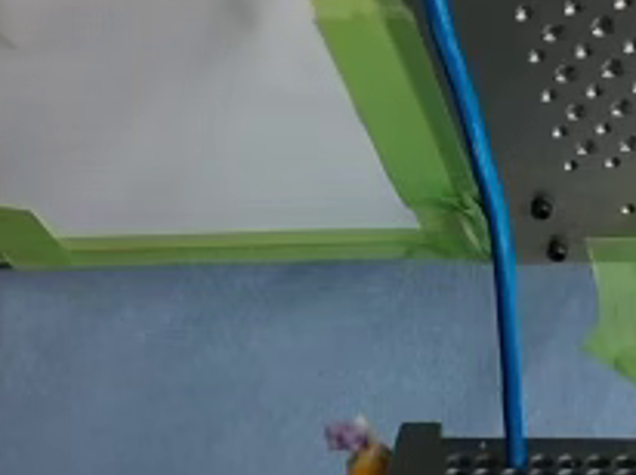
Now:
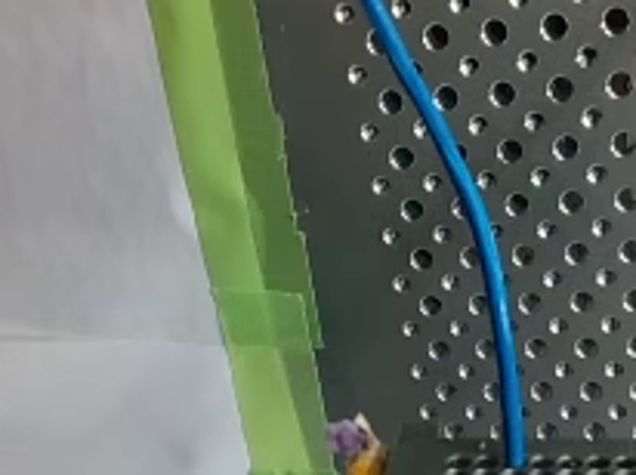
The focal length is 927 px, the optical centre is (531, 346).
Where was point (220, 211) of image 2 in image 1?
out of view
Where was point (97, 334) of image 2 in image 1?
out of view
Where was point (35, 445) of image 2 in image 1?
[93, 21]
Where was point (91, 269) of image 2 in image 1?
out of view
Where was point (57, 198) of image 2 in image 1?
out of view
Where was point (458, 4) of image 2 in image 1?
out of view
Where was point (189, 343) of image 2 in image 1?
out of view
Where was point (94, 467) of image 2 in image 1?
[157, 38]
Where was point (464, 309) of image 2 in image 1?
out of view
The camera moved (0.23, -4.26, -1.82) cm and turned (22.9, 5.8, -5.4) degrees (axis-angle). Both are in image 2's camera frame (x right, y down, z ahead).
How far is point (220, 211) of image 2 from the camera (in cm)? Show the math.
In image 1: out of view, so can't triangulate
Depth by eye ≈ 35.6 cm
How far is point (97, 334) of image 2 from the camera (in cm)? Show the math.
In image 1: out of view, so can't triangulate
Depth by eye ≈ 40.1 cm
